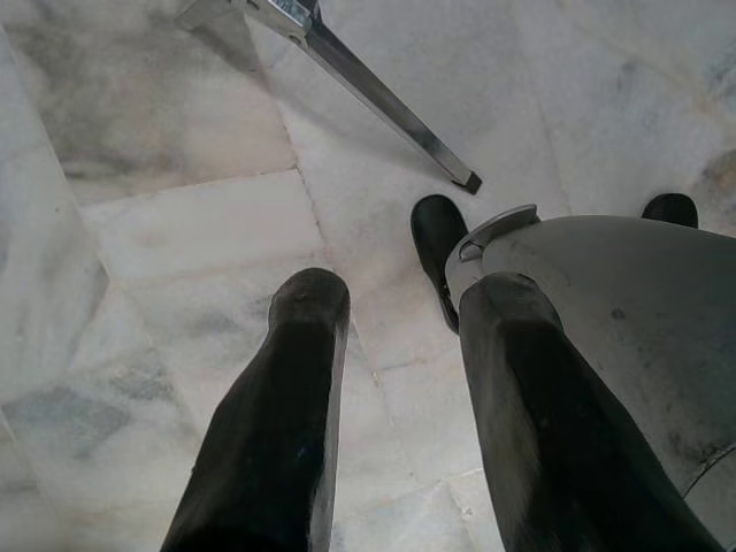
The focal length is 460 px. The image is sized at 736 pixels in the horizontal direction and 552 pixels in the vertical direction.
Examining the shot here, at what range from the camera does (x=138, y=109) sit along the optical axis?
0.555 m

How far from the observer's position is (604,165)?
55.8cm

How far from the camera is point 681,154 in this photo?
55.4cm

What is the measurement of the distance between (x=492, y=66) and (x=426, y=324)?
0.324 m

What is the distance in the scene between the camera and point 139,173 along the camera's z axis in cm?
56.9

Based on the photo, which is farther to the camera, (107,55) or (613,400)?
(107,55)

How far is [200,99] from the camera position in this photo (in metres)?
0.552

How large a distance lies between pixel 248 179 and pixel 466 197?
269mm

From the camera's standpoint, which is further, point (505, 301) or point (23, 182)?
point (23, 182)

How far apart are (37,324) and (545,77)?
720 millimetres

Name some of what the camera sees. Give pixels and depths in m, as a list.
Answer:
- rack leg (380, 102): 0.366 m

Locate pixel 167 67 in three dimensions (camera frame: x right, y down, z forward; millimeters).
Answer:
(-245, -256, 546)

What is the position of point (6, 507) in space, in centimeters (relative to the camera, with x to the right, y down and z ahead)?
(-51.5, 31.9, 64.5)

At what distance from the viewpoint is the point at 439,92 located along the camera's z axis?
54.9 cm

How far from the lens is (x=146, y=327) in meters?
0.604

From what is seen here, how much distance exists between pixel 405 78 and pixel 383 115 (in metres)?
0.200

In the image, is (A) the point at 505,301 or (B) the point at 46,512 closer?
(A) the point at 505,301

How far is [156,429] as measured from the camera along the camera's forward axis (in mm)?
626
